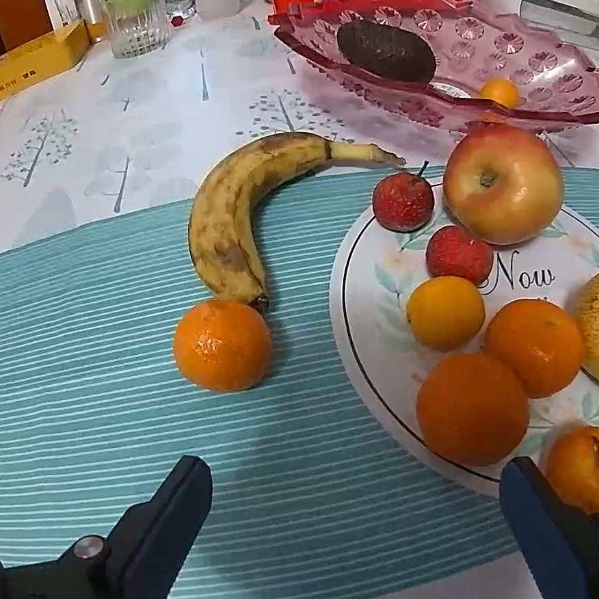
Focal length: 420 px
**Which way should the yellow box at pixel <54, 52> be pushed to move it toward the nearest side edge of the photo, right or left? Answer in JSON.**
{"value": "left"}

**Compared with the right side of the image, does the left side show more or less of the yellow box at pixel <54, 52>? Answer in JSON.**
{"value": "more"}

